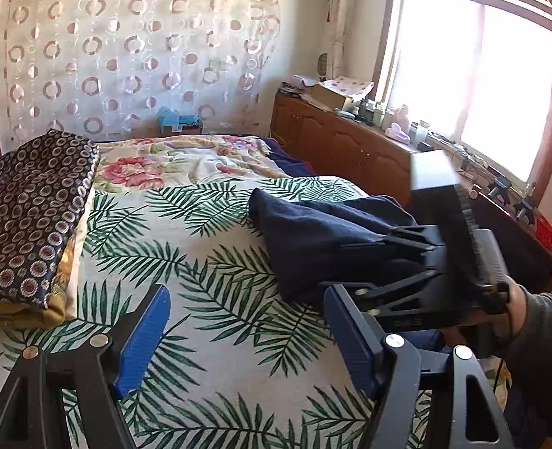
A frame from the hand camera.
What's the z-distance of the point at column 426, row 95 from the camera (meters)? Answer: 1.46
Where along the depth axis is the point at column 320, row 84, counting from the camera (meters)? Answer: 1.76
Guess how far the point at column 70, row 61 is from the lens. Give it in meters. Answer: 1.09
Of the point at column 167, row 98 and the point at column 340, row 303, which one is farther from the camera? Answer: point at column 167, row 98
